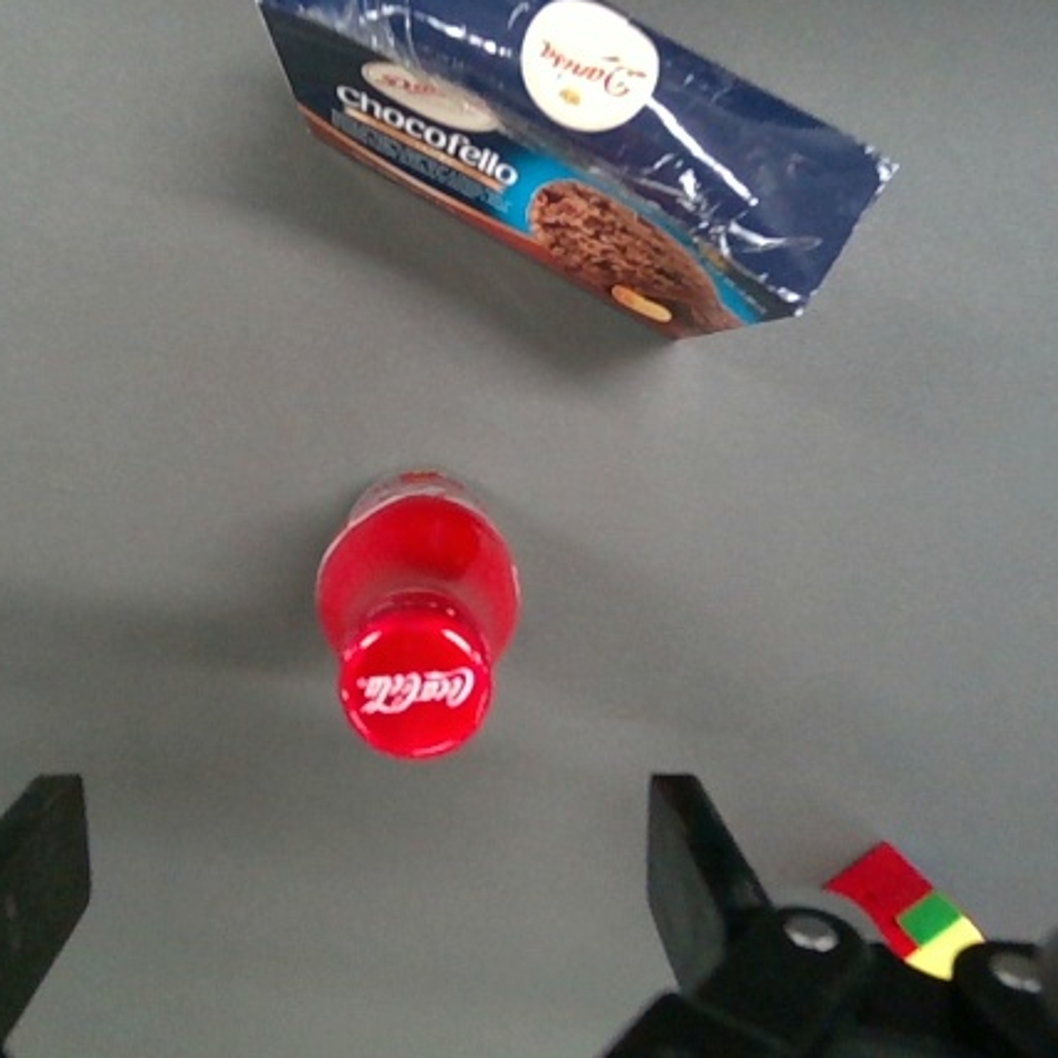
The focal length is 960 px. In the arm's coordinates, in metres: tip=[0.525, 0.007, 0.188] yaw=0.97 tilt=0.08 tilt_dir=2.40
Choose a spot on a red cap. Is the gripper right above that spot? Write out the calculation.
Red cap: pixel (415, 672)
Where the gripper would land: (363, 758)
Offset right in the image ≈ 0.010 m
Offset up in the image ≈ 0.016 m
Image right, in the arm's axes = (cos(yaw), sin(yaw)) = (cos(0.97), sin(0.97)) = (0.565, 0.825)
Image up, in the arm's axes = (-sin(yaw), cos(yaw)) = (-0.825, 0.565)
Move = offset right · image right + offset up · image up = 0.010 · (0.565, 0.825) + 0.016 · (-0.825, 0.565) = (-0.008, 0.017) m
Target = tip + move = (0.525, 0.007) + (-0.008, 0.017) = (0.517, 0.024) m
Distance to move = √((-0.008)² + 0.017²) = 0.019 m
Lined up (within 0.02 m)? 0.019 < 0.02, so yes
